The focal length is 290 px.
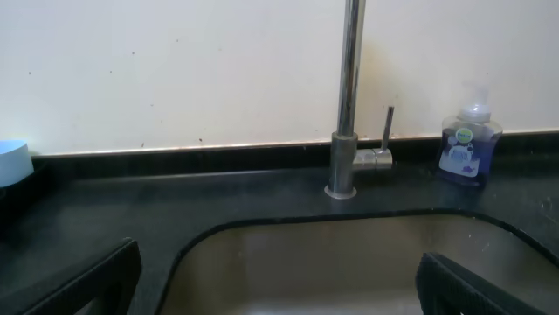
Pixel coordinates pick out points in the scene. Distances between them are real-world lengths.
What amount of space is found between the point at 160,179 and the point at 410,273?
427mm

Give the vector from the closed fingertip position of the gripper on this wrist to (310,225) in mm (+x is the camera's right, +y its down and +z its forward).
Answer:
(43, 53, 288)

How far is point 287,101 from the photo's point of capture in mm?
473

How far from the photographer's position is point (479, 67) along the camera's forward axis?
477 mm

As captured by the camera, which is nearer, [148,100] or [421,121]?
[148,100]

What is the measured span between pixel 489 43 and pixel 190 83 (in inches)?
19.20

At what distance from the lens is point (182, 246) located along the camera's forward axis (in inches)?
13.56

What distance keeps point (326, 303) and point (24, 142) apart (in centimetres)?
55.1

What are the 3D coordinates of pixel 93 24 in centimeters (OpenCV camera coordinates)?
(-26.8, -19.7, 41.1)

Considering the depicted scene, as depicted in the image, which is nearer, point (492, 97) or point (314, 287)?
point (314, 287)

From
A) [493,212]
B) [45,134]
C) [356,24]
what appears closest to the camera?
[356,24]

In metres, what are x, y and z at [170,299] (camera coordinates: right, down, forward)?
(-0.109, 0.141, 0.289)

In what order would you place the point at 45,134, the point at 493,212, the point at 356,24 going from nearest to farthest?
the point at 356,24, the point at 493,212, the point at 45,134

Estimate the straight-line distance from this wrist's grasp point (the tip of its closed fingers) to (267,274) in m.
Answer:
0.341

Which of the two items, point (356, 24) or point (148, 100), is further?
point (148, 100)

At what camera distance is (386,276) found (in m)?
0.427

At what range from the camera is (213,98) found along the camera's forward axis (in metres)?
0.463

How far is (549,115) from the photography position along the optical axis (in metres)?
0.520

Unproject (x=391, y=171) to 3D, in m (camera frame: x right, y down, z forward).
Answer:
(0.195, 0.020, 0.490)

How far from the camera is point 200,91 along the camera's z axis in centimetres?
45.7

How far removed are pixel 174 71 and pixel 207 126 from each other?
0.325 ft

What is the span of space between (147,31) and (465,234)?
539 mm

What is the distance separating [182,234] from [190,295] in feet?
0.240

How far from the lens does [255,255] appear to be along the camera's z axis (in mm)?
397

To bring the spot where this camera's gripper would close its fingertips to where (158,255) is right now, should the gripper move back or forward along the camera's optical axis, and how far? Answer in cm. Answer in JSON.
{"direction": "forward", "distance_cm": 23.4}

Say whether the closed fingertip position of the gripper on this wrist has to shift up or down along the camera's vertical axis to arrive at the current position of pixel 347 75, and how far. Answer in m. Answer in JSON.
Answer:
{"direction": "up", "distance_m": 0.143}

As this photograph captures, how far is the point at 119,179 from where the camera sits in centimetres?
49.2
